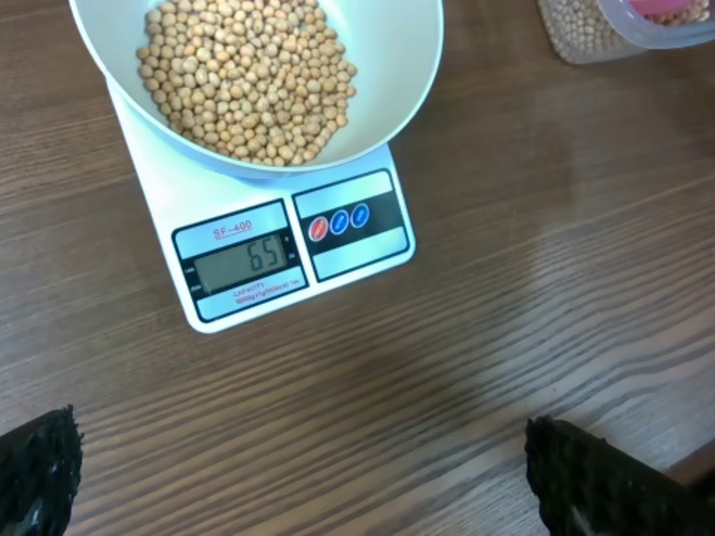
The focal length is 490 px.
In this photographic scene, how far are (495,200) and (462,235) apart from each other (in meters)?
0.040

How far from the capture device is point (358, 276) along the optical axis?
30.6cm

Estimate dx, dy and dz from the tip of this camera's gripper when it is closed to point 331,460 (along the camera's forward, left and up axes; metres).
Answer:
(0.207, 0.008, -0.087)

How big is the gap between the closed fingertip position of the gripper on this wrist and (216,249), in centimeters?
19.5

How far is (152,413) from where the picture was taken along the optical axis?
26.6cm

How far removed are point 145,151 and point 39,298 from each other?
0.100 metres

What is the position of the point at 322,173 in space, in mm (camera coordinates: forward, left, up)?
(295, 22, 58)

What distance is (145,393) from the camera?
10.46 inches

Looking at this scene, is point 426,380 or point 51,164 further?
point 426,380

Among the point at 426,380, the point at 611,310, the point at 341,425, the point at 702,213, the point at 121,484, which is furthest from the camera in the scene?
the point at 702,213

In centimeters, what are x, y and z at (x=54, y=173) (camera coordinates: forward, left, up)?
(25.9, 17.1, 5.4)

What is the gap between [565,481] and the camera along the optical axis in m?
0.091

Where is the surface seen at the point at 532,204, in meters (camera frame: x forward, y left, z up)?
(0.377, -0.131, 0.048)

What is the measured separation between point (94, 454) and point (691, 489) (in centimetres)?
44.1

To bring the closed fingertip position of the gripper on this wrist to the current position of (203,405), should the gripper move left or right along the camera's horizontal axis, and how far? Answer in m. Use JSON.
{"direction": "left", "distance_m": 0.082}

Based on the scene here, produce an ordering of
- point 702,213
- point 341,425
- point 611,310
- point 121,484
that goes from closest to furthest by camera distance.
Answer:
1. point 121,484
2. point 341,425
3. point 611,310
4. point 702,213

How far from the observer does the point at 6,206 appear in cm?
24.8

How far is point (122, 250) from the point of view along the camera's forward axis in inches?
10.55

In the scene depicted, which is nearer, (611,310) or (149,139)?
(149,139)

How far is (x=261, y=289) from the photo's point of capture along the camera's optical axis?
28.2cm

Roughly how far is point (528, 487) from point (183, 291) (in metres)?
0.274

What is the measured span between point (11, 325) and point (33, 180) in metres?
0.081

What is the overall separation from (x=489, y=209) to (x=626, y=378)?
17.4 cm

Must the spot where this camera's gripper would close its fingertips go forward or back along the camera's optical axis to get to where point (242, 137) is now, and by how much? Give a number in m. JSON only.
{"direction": "forward", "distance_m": 0.153}

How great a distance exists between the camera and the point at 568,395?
371mm

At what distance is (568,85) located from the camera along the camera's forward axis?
1.321ft
